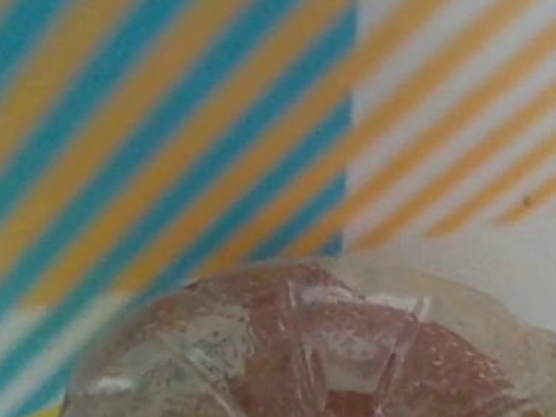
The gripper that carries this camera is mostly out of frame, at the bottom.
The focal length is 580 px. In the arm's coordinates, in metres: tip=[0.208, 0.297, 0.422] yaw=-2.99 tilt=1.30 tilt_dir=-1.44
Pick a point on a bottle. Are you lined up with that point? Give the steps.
Bottle: pixel (318, 401)
Where the gripper would land, going straight down: (333, 409)
Offset right in the image ≈ -0.004 m
Offset up in the image ≈ -0.011 m
Image right, in the arm's axes = (cos(yaw), sin(yaw)) = (cos(-2.99), sin(-2.99)) = (-0.989, -0.151)
Image up, in the arm's axes = (-sin(yaw), cos(yaw)) = (0.151, -0.989)
Move = offset right × image right + offset up × image up = -0.004 × (-0.989, -0.151) + (-0.011) × (0.151, -0.989) = (0.002, 0.011) m
Goal = tip + move = (0.208, 0.297) + (0.002, 0.011) = (0.210, 0.308) m
Length of the move = √(0.002² + 0.011²) = 0.011 m
Lined up (within 0.02 m)? 0.011 < 0.02, so yes
